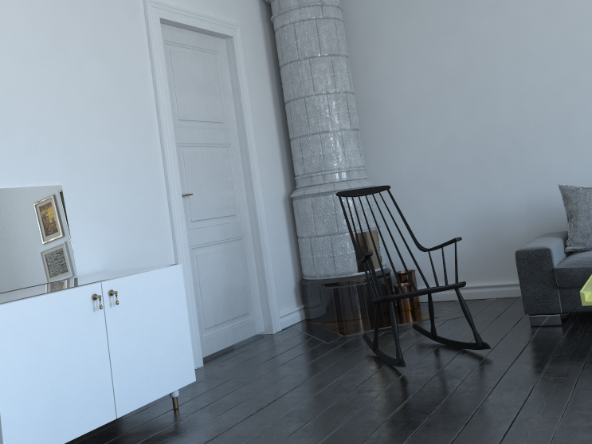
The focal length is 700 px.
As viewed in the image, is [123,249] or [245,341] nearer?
[123,249]

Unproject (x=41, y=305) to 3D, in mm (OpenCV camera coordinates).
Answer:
(-1055, 344, 2928)

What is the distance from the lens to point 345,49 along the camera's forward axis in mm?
5846

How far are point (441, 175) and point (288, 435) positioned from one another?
331 centimetres

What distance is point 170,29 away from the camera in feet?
16.0

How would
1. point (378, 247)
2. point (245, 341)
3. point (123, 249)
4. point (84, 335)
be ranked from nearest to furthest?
1. point (84, 335)
2. point (123, 249)
3. point (245, 341)
4. point (378, 247)

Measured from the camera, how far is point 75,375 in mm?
3061

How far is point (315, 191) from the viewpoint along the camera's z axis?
5.67m

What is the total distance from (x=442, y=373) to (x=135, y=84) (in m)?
2.52

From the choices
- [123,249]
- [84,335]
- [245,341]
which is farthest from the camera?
[245,341]

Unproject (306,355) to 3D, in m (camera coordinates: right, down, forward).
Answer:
(0.06, 0.84, 4.59)

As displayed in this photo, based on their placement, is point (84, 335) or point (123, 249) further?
point (123, 249)

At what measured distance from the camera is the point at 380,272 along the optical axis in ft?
18.9

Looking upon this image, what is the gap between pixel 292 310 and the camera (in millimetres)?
5824

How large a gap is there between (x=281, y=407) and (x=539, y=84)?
3381mm

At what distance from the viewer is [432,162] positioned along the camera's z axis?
591 cm

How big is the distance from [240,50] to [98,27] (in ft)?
5.18

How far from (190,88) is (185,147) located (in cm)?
45

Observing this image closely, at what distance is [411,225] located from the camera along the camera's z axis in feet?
19.8

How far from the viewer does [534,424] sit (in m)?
2.83

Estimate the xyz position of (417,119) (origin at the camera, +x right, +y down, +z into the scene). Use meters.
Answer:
(1.03, -0.87, 5.93)

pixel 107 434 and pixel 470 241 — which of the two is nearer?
pixel 107 434

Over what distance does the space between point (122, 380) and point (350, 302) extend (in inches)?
104
